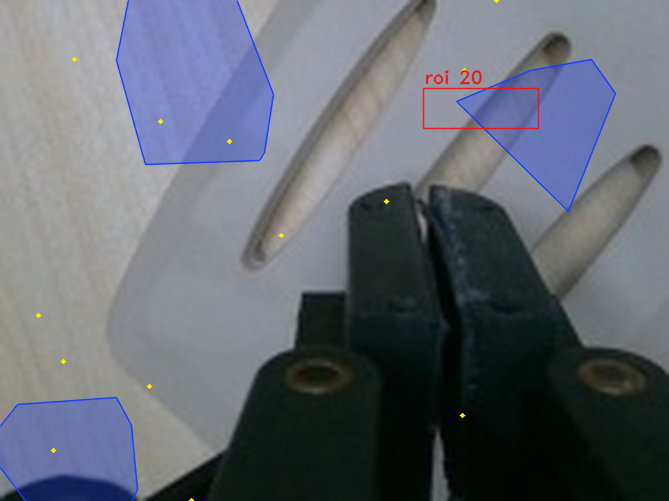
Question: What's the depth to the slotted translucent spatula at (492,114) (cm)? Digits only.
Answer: 11.7

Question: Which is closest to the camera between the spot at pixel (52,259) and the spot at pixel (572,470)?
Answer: spot at pixel (572,470)

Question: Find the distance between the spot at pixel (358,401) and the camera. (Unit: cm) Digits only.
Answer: 6.8

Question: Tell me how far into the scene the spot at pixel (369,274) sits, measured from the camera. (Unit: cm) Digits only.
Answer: 8.2

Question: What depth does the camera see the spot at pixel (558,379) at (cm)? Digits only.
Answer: 7.1

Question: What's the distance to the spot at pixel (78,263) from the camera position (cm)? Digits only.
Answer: 12.9

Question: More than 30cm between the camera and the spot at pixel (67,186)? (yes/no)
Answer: no

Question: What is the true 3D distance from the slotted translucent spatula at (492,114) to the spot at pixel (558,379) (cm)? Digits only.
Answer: 5.6

